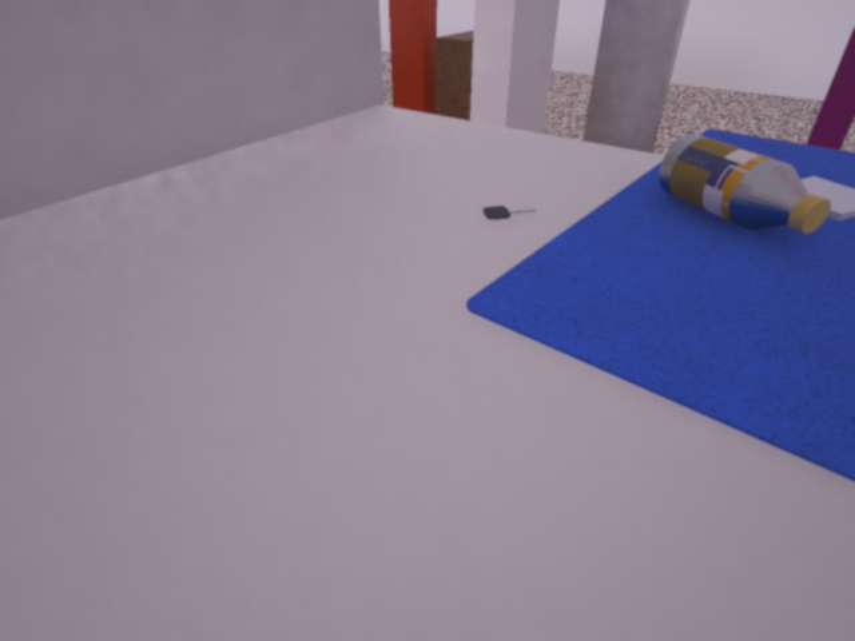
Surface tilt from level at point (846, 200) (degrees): 0
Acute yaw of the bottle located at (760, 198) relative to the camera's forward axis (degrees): 24
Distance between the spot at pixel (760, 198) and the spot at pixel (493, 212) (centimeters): 23
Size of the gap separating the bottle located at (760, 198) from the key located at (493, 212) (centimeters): 13
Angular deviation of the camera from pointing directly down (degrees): 55
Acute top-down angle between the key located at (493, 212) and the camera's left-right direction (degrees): 11
